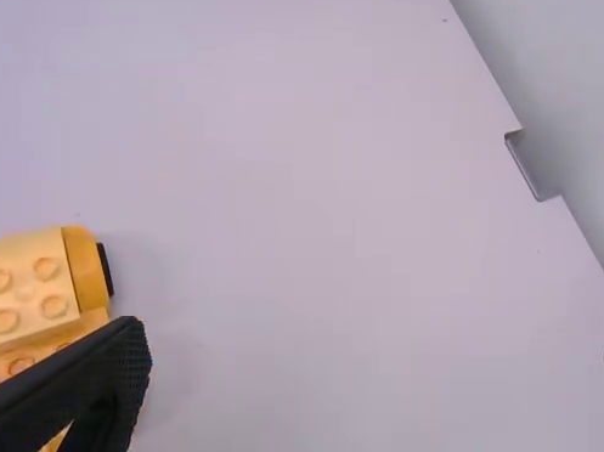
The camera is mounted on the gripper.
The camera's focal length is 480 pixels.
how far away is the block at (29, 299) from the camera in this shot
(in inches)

Approximately 7.3 inches

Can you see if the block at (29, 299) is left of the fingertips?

Yes

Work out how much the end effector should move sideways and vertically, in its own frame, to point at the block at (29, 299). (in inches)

Left by 5.4 inches, then down by 2.2 inches

